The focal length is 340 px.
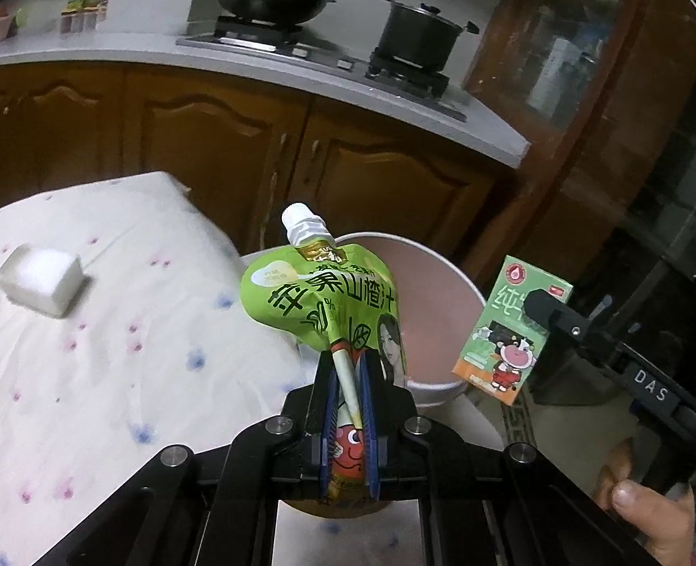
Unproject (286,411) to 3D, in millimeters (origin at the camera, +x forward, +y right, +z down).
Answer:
(90, -17, 36)

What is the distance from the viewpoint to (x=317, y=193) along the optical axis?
2.528ft

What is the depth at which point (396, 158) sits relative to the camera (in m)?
0.709

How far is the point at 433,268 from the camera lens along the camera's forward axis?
0.409 m

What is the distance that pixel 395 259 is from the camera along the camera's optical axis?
1.368ft

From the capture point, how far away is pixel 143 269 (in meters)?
0.272

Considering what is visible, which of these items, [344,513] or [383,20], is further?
[383,20]

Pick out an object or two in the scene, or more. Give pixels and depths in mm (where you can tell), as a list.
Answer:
- bench (56,408)
- green juice pouch (326,297): 117 mm
- tissue pack (41,279)

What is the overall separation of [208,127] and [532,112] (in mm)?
816

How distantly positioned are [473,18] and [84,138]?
1.275 m

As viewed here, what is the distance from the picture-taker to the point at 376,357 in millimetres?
114

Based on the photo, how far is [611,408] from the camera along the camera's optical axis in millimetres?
1316

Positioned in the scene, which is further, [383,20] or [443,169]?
[383,20]

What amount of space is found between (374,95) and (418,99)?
0.145m

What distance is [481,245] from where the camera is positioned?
84.7 cm

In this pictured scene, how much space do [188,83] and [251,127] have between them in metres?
0.181

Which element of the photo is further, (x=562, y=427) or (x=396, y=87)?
(x=562, y=427)

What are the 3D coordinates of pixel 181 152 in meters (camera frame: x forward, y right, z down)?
(0.691, -0.387, -0.301)
